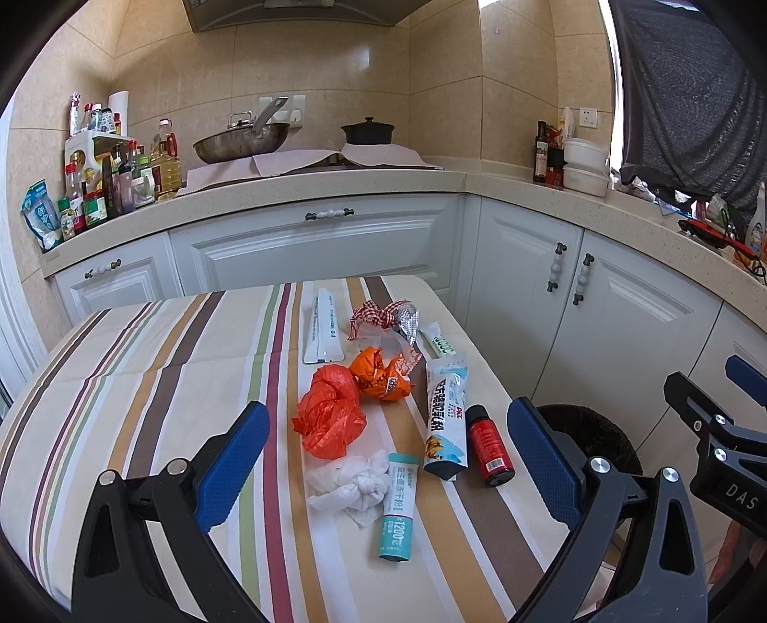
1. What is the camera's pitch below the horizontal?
about 29 deg
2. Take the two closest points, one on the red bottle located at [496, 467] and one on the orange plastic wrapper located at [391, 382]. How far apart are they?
about 52 millimetres
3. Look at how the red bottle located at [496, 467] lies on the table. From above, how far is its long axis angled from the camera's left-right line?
about 81 deg
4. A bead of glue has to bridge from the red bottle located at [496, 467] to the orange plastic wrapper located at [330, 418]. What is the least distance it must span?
about 81 millimetres
